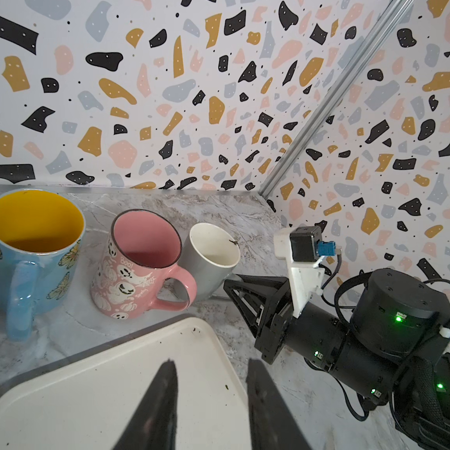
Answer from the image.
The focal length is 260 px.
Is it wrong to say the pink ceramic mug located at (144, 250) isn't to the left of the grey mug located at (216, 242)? yes
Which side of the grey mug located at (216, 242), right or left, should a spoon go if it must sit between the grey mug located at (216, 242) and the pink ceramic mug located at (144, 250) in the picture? left
